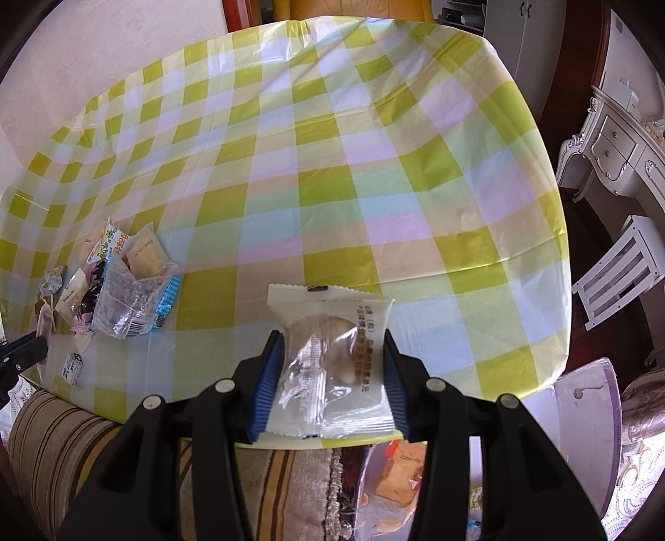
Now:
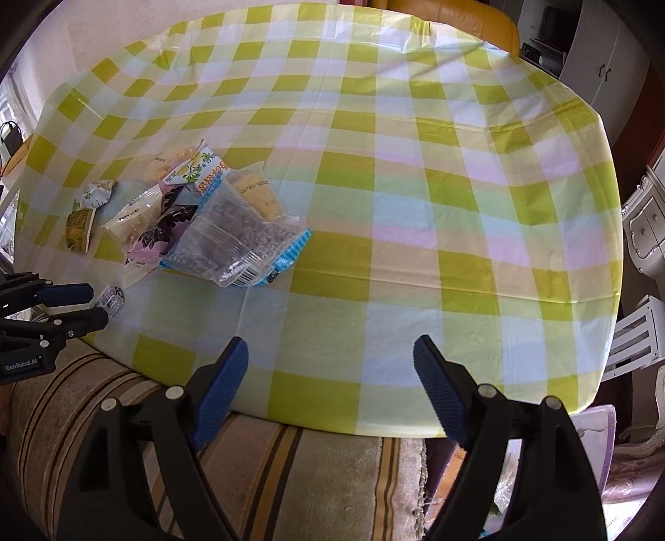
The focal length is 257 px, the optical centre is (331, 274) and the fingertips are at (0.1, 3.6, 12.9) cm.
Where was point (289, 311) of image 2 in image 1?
[177, 347]
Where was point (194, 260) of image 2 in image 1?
[100, 323]
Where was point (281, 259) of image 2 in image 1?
[160, 306]
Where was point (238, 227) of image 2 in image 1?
[120, 291]
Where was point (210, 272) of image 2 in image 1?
[109, 330]
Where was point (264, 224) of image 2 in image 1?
[134, 284]
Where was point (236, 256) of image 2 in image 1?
[121, 314]
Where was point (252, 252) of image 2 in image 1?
[130, 308]
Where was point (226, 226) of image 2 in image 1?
[113, 292]
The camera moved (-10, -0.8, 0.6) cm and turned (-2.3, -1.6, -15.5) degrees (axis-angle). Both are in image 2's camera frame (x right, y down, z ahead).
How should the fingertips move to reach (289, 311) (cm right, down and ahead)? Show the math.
In image 1: (177, 347)
Lens distortion: too large to triangulate
Depth by eye ≈ 17.2 cm
Right of the camera = (x - centre x) · depth / focal length = (289 - 331) · 17.2 / 257 = -2.8 cm
Down from the camera = (y - centre y) · depth / focal length = (311 - 274) · 17.2 / 257 = 2.5 cm
Offset = (right, down, depth) - fingertips = (-2.8, 2.5, 17.2) - (0.1, 3.6, 12.9) = (-2.9, -1.1, 4.3) cm
Would the fingertips close on that exact spot? no
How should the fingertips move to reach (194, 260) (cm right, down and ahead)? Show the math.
In image 1: (100, 323)
Lens distortion: too large to triangulate
Depth by eye ≈ 14.0 cm
Right of the camera ≈ -8.4 cm
Down from the camera ≈ -0.8 cm
Offset = (right, down, depth) - fingertips = (-8.4, -0.8, 14.0) - (0.1, 3.6, 12.9) = (-8.5, -4.4, 1.1) cm
Would the fingertips close on that exact spot? no
